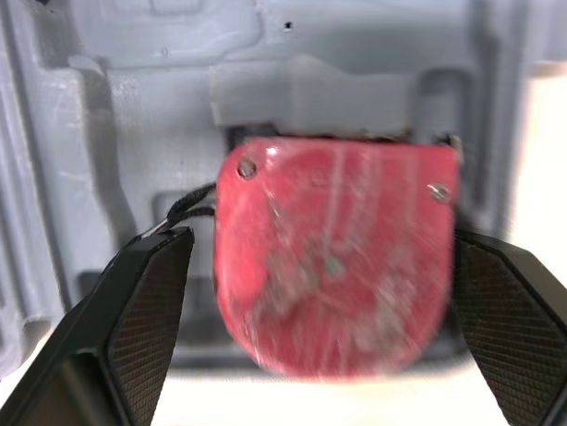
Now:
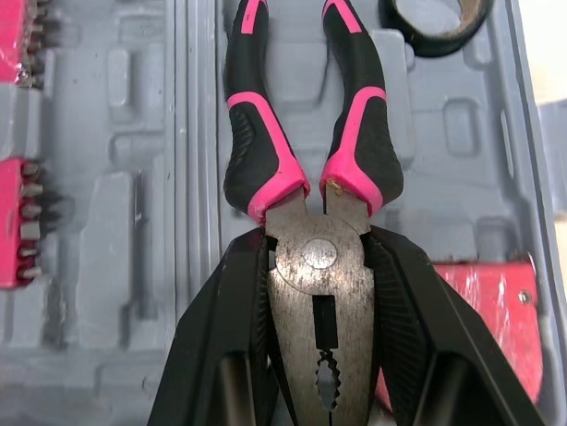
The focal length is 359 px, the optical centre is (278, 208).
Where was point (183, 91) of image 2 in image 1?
out of view
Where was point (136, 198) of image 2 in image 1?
out of view
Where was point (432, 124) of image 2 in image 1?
out of view
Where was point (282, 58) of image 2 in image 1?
out of view
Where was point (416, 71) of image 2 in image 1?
out of view
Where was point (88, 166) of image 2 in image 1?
out of view
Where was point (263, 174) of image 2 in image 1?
out of view
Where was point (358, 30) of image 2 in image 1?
out of view
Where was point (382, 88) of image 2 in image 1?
out of view
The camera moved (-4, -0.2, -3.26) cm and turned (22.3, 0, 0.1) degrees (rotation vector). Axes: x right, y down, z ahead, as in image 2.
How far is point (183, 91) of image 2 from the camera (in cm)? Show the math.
Same point in image 1: out of view, so can't triangulate
Depth by eye ≈ 12.4 cm
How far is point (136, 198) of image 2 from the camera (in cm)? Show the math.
Same point in image 1: out of view, so can't triangulate
Depth by eye ≈ 12.2 cm
